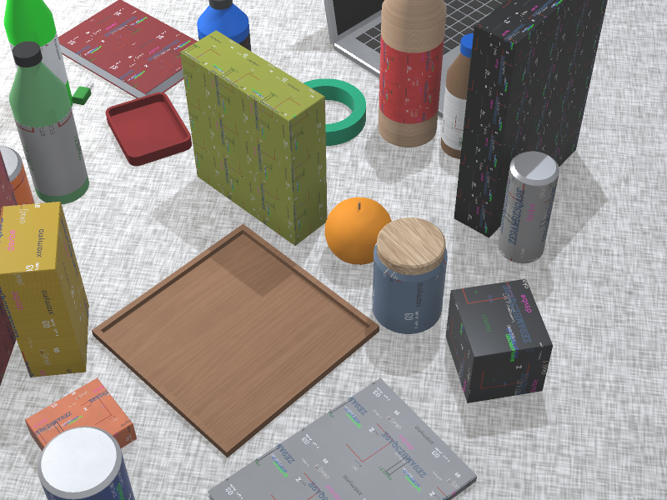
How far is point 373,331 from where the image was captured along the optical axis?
119.4cm

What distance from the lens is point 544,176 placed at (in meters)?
1.174

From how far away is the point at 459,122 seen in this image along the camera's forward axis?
134.5 centimetres

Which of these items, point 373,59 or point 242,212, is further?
point 373,59

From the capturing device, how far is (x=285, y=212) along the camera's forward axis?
1.260 metres

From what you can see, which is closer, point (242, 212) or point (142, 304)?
point (142, 304)

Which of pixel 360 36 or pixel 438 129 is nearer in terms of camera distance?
pixel 438 129

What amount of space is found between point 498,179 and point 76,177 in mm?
502

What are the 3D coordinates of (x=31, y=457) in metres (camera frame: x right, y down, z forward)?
(-0.303, 0.207, 1.102)

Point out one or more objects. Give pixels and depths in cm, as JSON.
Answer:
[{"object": "jar", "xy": [408, 275], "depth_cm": 112.9}, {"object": "box", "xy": [257, 135], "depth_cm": 120.9}]

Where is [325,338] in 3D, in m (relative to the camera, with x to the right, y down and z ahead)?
(-0.009, 0.096, 1.195)

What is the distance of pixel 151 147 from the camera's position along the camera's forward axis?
1.403 m

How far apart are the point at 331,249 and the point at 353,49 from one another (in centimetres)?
38.9

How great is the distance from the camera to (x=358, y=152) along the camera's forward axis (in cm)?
139.7

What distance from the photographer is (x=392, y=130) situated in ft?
4.562

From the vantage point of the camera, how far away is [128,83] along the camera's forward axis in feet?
4.803

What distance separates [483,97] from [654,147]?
34.7cm

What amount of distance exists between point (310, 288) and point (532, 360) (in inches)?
10.75
